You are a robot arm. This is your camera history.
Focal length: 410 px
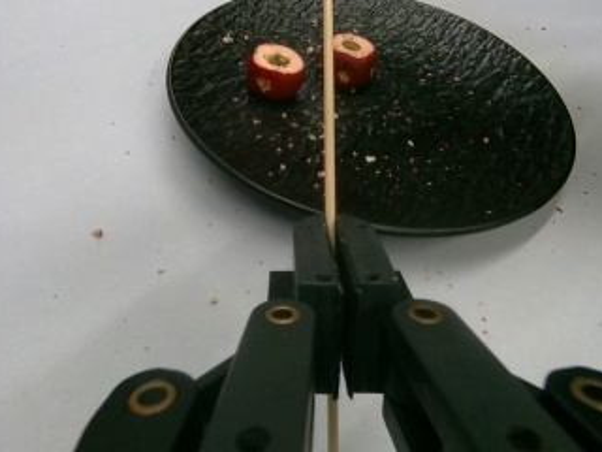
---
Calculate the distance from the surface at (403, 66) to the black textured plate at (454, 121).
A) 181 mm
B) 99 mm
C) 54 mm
C) 54 mm
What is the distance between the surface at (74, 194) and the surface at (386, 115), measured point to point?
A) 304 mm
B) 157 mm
B) 157 mm
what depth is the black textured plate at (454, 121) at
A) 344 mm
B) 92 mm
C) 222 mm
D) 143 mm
C) 222 mm
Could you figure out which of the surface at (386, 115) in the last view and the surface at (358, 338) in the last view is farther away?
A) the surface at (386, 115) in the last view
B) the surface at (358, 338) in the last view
A) the surface at (386, 115) in the last view
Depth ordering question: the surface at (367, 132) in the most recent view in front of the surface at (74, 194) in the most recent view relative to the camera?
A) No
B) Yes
A) No
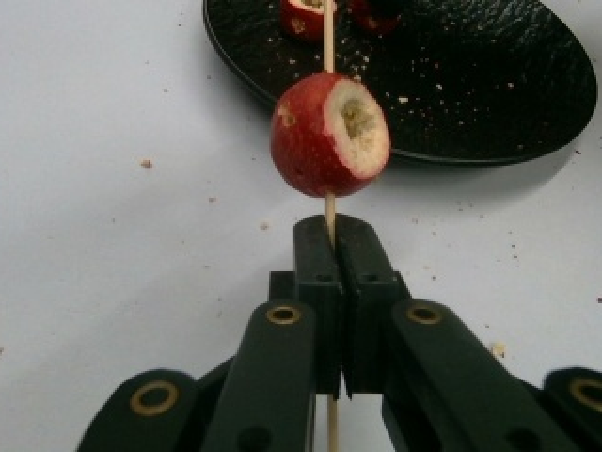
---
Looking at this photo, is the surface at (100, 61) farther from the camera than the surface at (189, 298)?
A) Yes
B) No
A) Yes
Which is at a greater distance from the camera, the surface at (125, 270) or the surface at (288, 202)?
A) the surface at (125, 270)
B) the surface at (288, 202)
B) the surface at (288, 202)
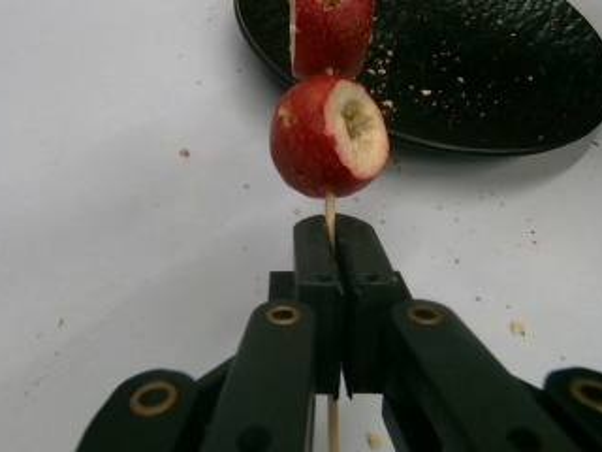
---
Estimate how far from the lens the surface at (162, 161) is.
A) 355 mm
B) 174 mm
B) 174 mm
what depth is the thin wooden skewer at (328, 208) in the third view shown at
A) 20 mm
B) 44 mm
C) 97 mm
C) 97 mm
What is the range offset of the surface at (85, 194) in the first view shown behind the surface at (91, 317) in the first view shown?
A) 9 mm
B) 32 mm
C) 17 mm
B) 32 mm
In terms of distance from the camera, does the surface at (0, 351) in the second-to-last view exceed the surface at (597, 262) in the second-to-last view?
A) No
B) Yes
A) No
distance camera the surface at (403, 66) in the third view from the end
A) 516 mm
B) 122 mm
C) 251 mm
C) 251 mm
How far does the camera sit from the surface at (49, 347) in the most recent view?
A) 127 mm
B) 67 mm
A) 127 mm
